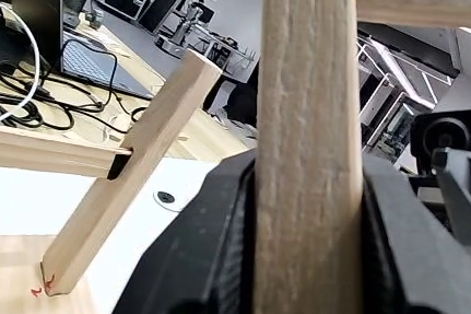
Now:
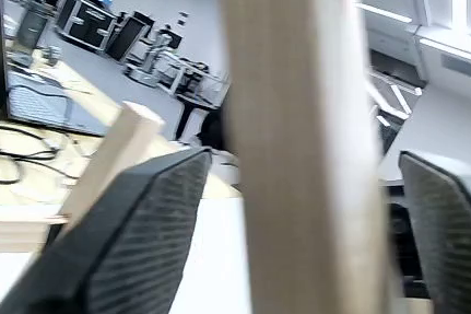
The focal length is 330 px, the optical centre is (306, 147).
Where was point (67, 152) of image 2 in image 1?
[112, 108]
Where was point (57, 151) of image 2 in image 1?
[103, 105]
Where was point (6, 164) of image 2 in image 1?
[58, 112]
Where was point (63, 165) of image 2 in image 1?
[110, 119]
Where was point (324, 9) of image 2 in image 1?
moved
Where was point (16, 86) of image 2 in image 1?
[65, 44]
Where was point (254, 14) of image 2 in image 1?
moved
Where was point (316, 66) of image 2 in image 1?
moved
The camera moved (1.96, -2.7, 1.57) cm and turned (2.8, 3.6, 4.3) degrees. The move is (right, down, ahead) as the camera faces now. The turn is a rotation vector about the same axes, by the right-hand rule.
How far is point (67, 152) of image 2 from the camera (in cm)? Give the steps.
Same point in image 1: (112, 108)
Lens distortion: small
Corrected for the turn = (112, 108) rotated by (-2.8, -3.6, -4.3) degrees = (82, 139)
Shift in x = 82 - 67 = 15 px
Pixels from centre = 82 - 306 = -224 px
Depth = (focal length * move right - pixels from centre * move ahead) / shift = (330 * 1.96 - (-224) * 1.57) / 15 = (646.8 - (-351.68)) / 15 = 998.48 / 15 = 66.6 cm
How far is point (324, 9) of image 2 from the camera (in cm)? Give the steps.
Same point in image 1: it moved, so can't triangulate
Depth ≈ 6.9 cm
